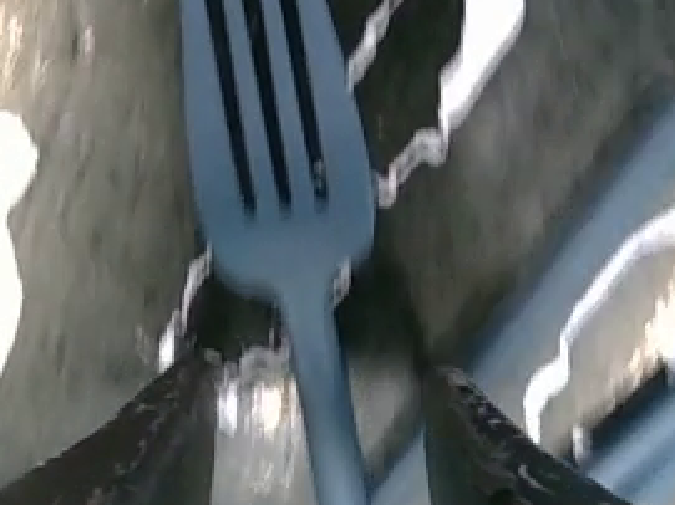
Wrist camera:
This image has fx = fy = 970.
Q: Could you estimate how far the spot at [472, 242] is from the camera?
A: Roughly 15.0 cm.
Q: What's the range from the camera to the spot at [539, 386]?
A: Roughly 15.9 cm.
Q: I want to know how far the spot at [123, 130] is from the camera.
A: Roughly 13.9 cm.
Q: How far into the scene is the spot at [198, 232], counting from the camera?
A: Roughly 14.5 cm.
